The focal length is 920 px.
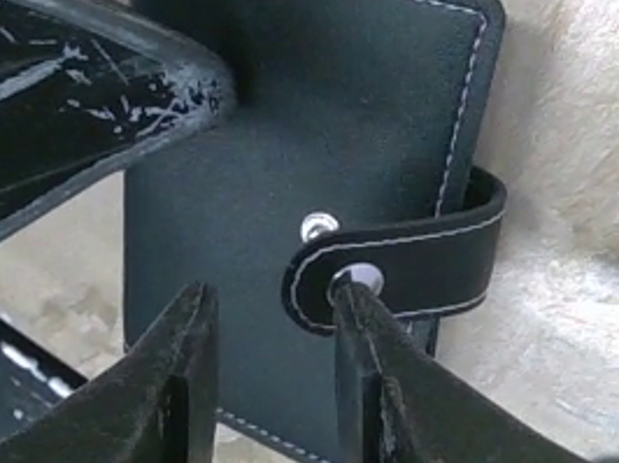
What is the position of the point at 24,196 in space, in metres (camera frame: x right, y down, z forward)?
(-0.049, -0.006, 0.155)

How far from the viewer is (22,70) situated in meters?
0.145

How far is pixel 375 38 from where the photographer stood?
159 mm

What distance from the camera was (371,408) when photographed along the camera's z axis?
9.5 cm

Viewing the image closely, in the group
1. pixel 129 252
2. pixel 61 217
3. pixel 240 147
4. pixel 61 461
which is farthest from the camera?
pixel 61 217

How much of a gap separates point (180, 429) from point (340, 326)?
0.152 feet

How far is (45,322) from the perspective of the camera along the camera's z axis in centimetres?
26.0

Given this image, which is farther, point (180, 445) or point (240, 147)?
point (240, 147)

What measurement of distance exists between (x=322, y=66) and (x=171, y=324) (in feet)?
0.216

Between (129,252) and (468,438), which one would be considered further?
(129,252)

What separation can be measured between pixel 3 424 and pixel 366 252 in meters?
0.179

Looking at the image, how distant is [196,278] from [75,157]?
50 mm

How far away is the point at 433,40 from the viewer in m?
0.153

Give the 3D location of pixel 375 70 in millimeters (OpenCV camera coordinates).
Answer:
(12, -28, 161)

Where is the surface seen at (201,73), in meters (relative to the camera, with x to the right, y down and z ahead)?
(-0.020, -0.029, 0.164)

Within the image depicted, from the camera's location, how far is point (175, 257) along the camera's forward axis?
0.662 ft

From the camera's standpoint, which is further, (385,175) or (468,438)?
(385,175)

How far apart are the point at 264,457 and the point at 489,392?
0.226ft

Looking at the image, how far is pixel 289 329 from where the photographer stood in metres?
0.189

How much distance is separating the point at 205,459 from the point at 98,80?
0.069 m

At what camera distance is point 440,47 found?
0.502 ft

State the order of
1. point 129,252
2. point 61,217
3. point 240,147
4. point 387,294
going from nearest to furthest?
point 387,294 < point 240,147 < point 129,252 < point 61,217

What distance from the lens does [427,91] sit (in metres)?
0.157
